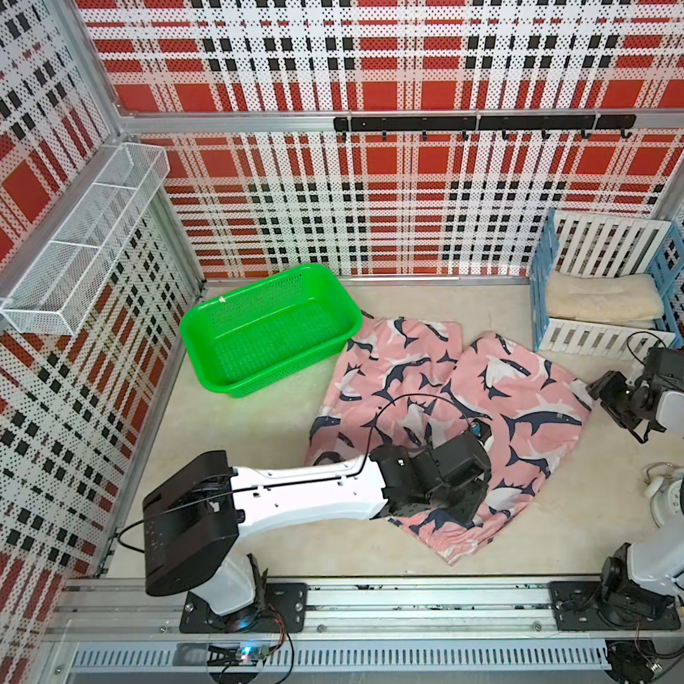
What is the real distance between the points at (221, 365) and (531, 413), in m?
0.72
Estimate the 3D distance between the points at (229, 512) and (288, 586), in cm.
40.7
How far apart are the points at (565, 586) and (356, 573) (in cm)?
35.4
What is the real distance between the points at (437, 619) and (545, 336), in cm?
61.5
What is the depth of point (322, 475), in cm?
50.9
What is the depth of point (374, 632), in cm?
74.0
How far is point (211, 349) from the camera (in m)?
1.10
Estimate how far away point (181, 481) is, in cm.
45.8
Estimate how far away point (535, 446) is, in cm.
93.1
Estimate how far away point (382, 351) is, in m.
1.09
